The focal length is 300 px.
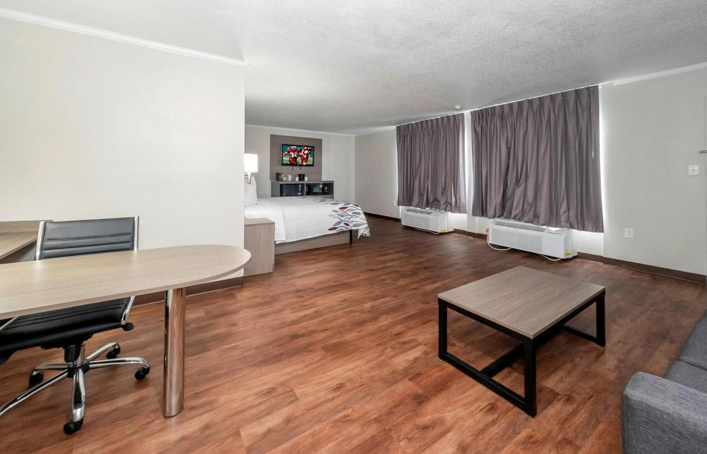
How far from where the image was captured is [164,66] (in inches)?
108

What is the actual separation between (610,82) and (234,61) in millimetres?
4496

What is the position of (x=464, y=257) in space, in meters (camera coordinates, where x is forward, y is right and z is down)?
(4.43, 1.64, 0.44)

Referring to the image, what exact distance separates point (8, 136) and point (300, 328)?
2.63m

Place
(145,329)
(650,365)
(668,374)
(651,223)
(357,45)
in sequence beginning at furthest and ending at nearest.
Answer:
(651,223), (357,45), (145,329), (650,365), (668,374)

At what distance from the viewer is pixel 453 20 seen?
7.57 ft

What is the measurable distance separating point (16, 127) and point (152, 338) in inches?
75.1

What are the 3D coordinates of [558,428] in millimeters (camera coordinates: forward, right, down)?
(1401, 954, 937)

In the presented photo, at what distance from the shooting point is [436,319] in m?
2.48

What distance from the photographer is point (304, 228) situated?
15.2 feet

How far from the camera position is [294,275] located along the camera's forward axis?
3625 mm

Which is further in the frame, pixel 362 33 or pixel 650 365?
pixel 362 33

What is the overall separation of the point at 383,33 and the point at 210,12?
1327 millimetres

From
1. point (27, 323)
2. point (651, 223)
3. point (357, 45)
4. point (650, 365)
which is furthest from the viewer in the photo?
point (651, 223)

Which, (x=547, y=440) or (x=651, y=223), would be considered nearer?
(x=547, y=440)

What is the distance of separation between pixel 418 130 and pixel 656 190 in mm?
4106

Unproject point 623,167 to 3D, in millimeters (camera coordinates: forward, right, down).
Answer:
(3750, 3366, -745)

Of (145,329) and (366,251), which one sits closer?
(145,329)

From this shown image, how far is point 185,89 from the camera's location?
2.84 metres

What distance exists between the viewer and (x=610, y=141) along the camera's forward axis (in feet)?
12.6

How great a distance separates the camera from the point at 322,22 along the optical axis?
2.32 meters

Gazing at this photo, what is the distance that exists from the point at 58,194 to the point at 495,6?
3619 millimetres

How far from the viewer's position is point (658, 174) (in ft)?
11.4
